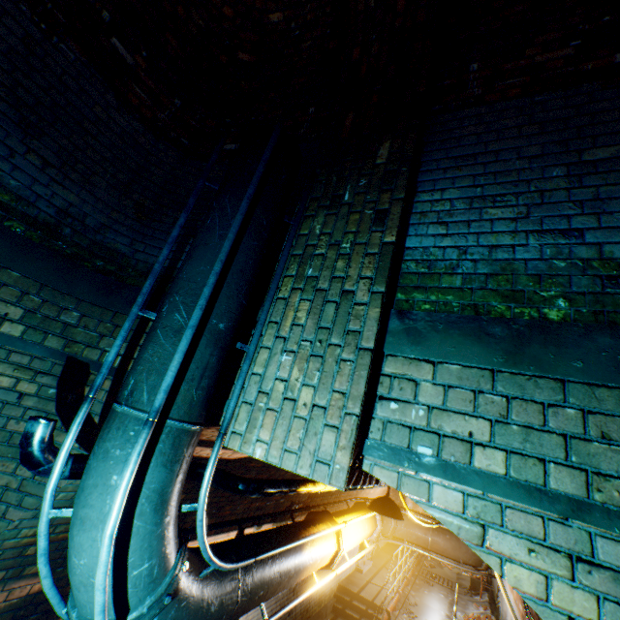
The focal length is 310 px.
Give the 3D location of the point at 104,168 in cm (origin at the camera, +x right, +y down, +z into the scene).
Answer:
(-192, -132, 289)

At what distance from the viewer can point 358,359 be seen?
1.66 m

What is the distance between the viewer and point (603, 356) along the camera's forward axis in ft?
4.35

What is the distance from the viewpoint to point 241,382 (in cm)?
187

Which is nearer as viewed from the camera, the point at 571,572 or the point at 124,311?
the point at 571,572

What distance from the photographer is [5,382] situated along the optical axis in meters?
2.38

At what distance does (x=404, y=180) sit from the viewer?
2.08 metres

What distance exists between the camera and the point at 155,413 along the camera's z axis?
1372 mm

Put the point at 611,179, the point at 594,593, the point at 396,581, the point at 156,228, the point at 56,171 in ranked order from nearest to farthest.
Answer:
the point at 594,593, the point at 611,179, the point at 56,171, the point at 156,228, the point at 396,581

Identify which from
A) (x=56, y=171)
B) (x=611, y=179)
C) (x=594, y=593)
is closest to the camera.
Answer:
(x=594, y=593)

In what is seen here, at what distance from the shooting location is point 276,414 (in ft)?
5.66

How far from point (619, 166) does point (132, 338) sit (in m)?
3.51

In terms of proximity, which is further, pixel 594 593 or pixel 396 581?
pixel 396 581

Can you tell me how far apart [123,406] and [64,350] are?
1.60 metres

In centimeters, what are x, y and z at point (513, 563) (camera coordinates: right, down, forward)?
(78, 97, 118)

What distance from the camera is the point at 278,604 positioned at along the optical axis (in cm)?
637

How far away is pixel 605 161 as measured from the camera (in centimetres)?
170

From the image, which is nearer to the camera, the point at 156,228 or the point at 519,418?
the point at 519,418

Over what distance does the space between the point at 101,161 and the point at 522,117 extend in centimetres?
344

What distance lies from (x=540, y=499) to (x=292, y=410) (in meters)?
1.13

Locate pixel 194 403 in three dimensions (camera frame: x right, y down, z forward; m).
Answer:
(-0.60, 0.48, 1.60)

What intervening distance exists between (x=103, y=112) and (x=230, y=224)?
216cm

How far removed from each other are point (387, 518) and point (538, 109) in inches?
248
